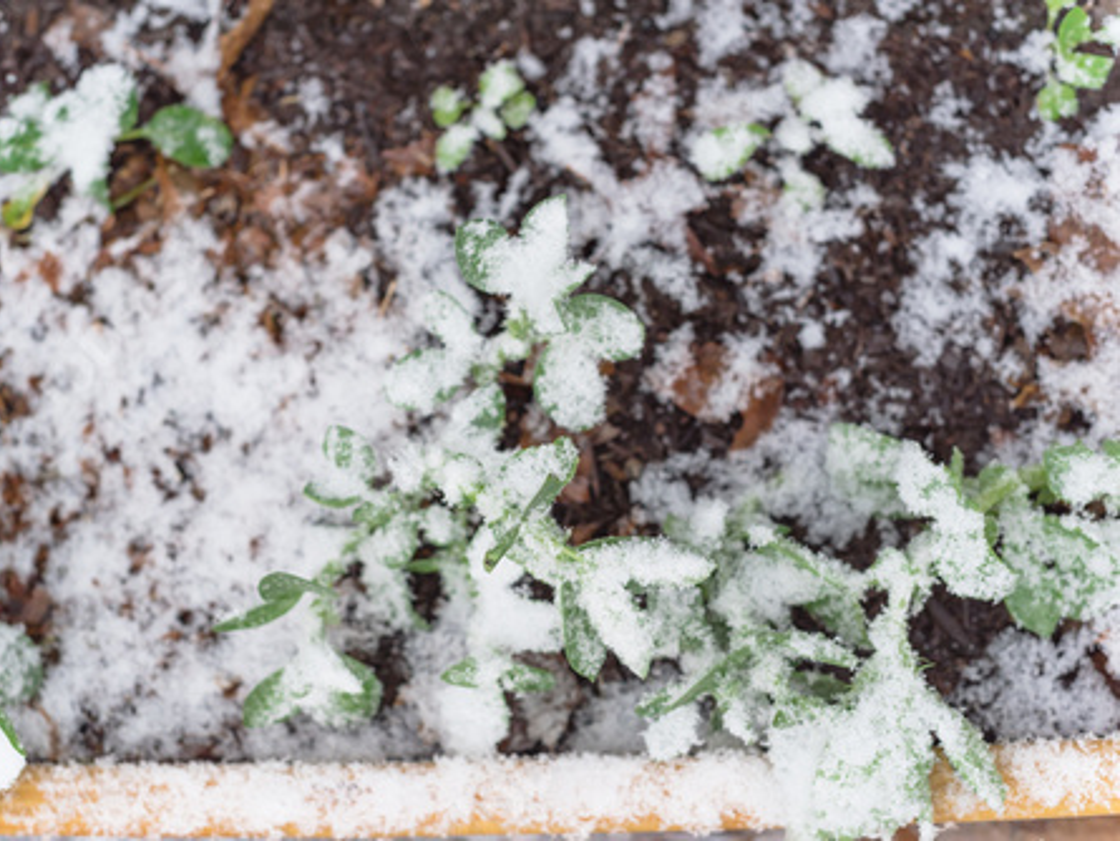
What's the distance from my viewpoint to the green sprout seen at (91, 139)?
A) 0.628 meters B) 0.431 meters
A
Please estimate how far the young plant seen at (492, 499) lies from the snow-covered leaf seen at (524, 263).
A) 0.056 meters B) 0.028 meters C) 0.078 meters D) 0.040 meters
C
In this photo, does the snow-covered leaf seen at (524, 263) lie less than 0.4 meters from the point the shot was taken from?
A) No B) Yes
A
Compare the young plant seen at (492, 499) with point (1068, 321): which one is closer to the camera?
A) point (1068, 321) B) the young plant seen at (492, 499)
B
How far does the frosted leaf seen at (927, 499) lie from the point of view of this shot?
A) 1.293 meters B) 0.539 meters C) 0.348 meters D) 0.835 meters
B
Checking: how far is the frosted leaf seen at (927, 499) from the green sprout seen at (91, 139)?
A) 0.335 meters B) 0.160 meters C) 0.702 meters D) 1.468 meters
A
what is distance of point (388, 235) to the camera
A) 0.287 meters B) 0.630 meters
B
